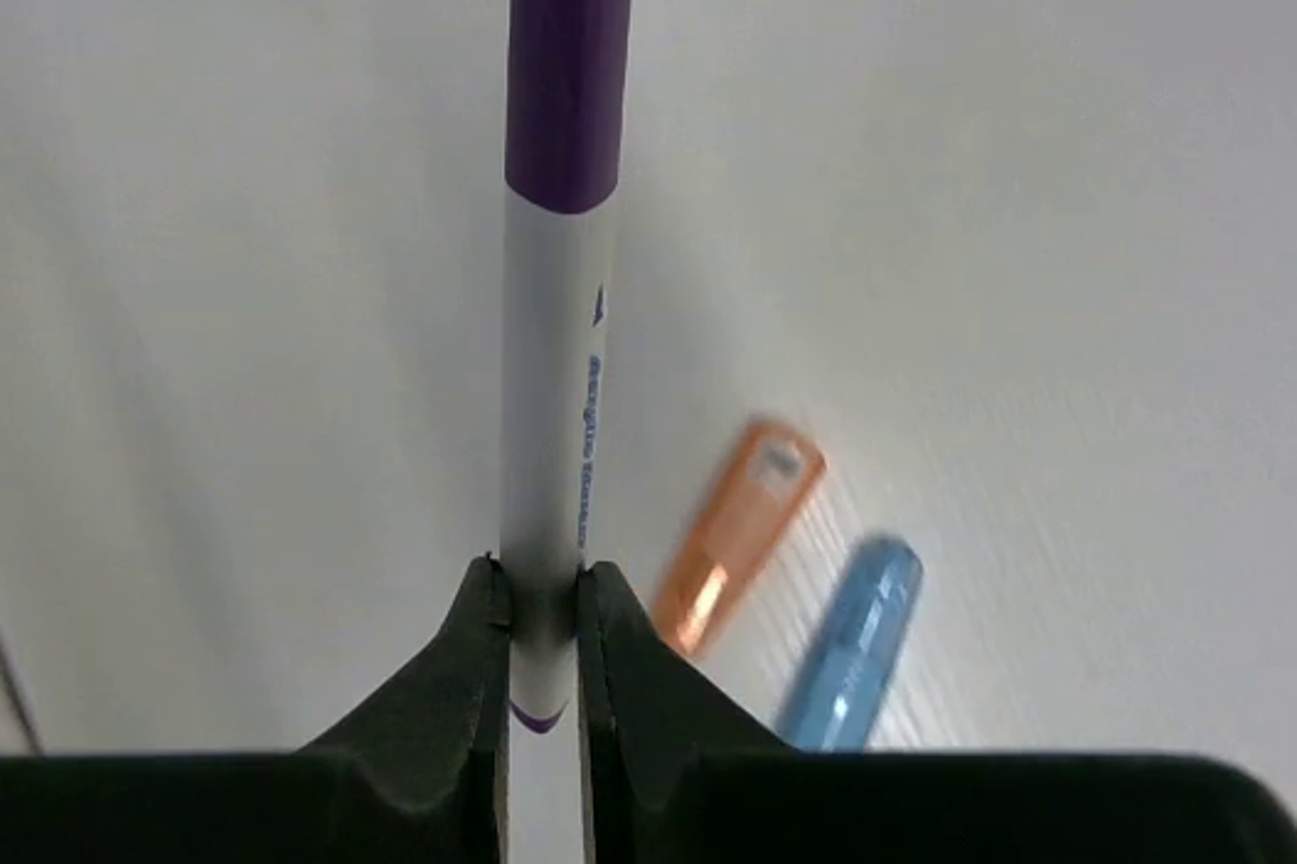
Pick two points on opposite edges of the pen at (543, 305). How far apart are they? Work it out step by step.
Real size ≈ 1.3 cm
Edges: (505, 304), (606, 307)
Size in the image = √((606 − 505)² + (307 − 304)²) = 101 px
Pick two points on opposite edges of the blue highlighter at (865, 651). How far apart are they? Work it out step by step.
Real size ≈ 2.5 cm
Edges: (819, 631), (893, 664)
Size in the image = √((893 − 819)² + (664 − 631)²) = 81 px
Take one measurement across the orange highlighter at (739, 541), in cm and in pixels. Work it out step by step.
Real size ≈ 2.6 cm
Edges: (698, 519), (769, 558)
Size in the image = √((769 − 698)² + (558 − 519)²) = 81 px
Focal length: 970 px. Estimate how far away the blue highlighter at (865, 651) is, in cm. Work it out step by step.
Distance from the camera = focal length × real size ÷ size in the image = 970 × 2.5 ÷ 81 = 29.9 cm
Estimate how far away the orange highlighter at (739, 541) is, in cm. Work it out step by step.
Distance from the camera = focal length × real size ÷ size in the image = 970 × 2.6 ÷ 81 = 31.1 cm
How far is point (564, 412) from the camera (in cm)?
12.6
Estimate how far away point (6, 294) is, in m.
0.361
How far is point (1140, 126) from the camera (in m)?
0.306
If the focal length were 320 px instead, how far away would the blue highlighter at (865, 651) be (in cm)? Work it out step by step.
Distance from the camera = focal length × real size ÷ size in the image = 320 × 2.5 ÷ 81 = 9.9 cm
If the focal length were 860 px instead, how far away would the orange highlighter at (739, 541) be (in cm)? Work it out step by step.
Distance from the camera = focal length × real size ÷ size in the image = 860 × 2.6 ÷ 81 = 27.6 cm
